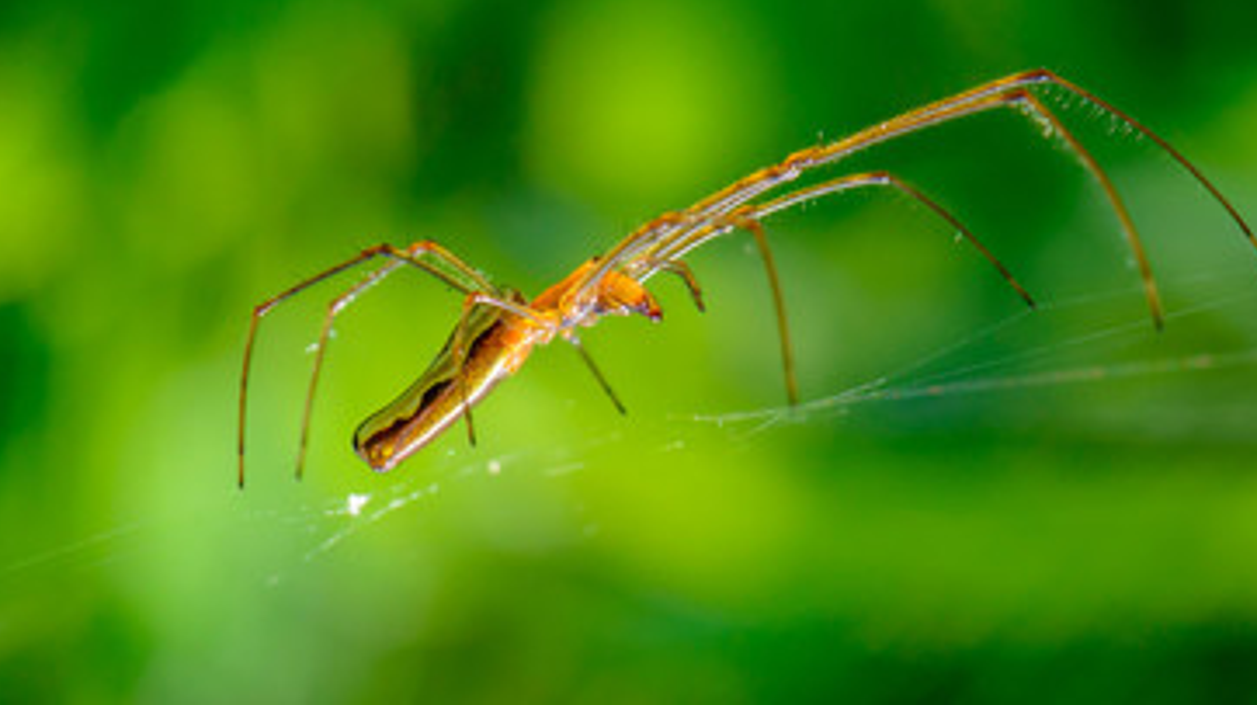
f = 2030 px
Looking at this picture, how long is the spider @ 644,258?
3.8 cm.
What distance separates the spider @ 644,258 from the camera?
About 8.3 cm from the camera.
